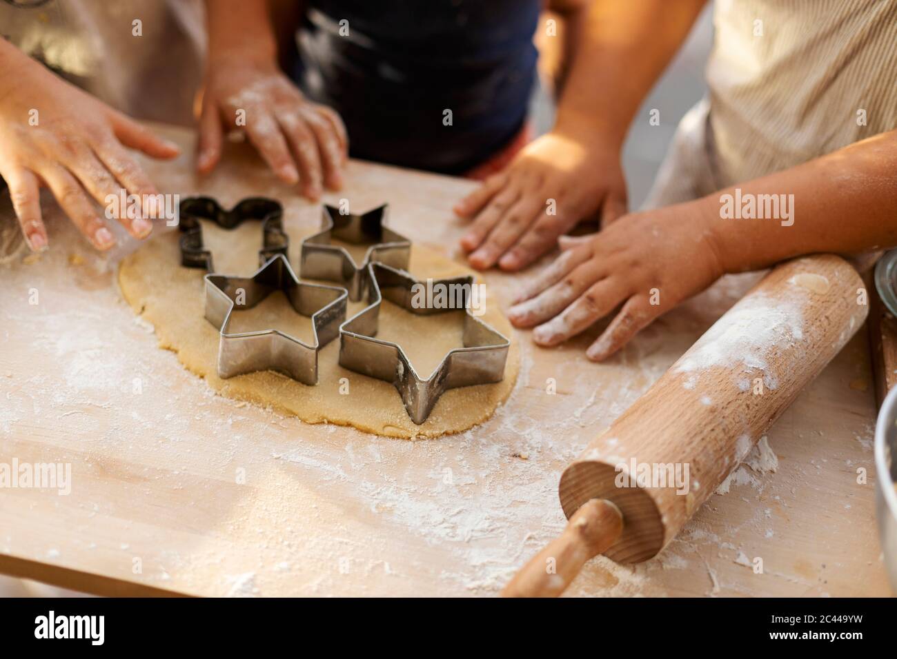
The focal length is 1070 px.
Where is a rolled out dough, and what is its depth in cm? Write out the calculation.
Position in the image: (280, 392)
Edge pixels: (119, 282), (506, 397)
Apparent size = √((506 - 119)² + (397 - 282)²) = 404 px
Real size ≈ 26.2 cm
Depth = focal length × real size / apparent size = 1070 × 26.2 / 404 = 69.4 cm
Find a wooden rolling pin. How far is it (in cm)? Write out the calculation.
Position in the image: (699, 421)
Edge pixels: (526, 593), (849, 265)
Apparent size = √((849 - 526)² + (593 - 265)²) = 460 px
Real size ≈ 25.3 cm
Depth = focal length × real size / apparent size = 1070 × 25.3 / 460 = 58.9 cm
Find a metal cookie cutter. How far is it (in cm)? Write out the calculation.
Position in the image: (395, 360)
Edge pixels: (350, 318), (502, 376)
Apparent size = √((502 - 350)² + (376 - 318)²) = 163 px
Real size ≈ 10.1 cm
Depth = focal length × real size / apparent size = 1070 × 10.1 / 163 = 66.3 cm
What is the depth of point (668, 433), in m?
0.569
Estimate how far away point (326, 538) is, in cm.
58.1
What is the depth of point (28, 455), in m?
0.600
